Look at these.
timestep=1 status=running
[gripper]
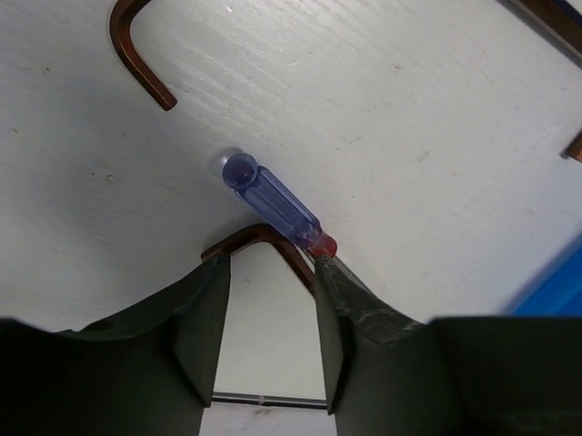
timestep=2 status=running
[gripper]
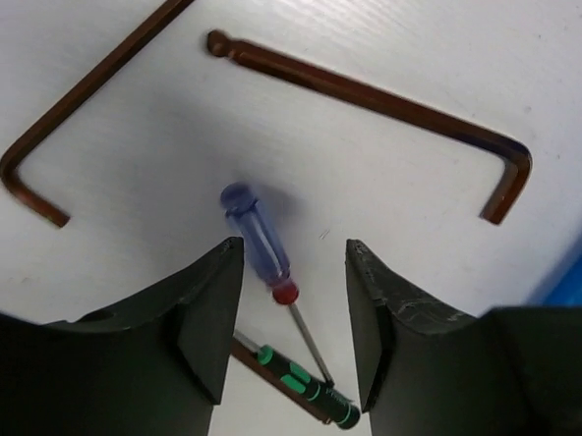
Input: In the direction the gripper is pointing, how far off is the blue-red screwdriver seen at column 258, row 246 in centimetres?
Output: roughly 2.2cm
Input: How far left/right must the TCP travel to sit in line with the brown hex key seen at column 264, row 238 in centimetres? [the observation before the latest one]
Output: left by 0.5cm
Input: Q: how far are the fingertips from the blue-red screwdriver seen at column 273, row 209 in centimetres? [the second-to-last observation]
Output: roughly 2.6cm
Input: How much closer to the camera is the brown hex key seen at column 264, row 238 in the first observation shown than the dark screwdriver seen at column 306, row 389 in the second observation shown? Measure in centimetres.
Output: 7.4cm
